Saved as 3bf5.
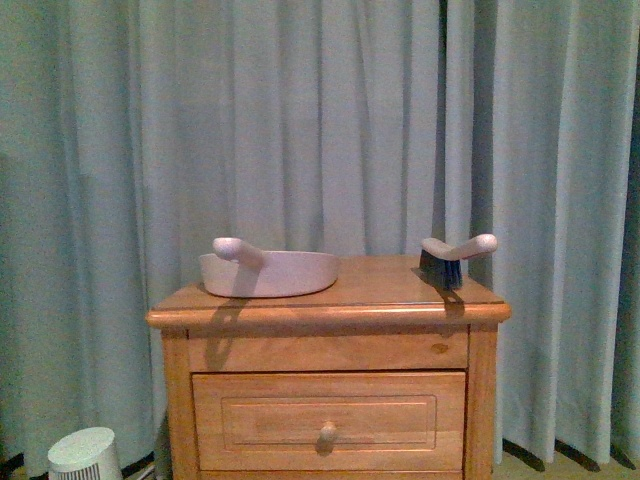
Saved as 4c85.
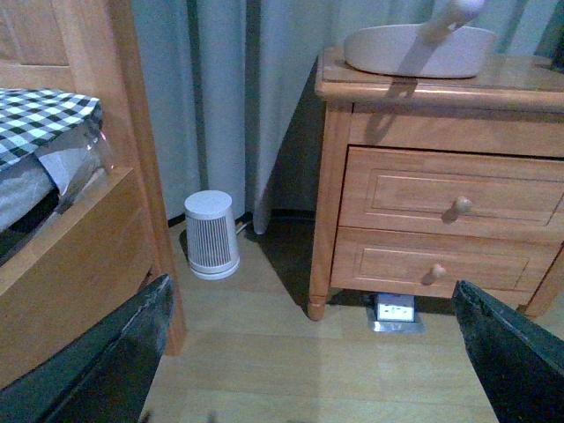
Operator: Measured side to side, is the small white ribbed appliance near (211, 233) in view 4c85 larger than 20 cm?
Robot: no
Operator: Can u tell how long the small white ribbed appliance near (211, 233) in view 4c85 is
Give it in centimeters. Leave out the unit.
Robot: 22.1
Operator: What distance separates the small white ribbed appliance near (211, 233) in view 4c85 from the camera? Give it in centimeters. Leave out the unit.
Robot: 82.1
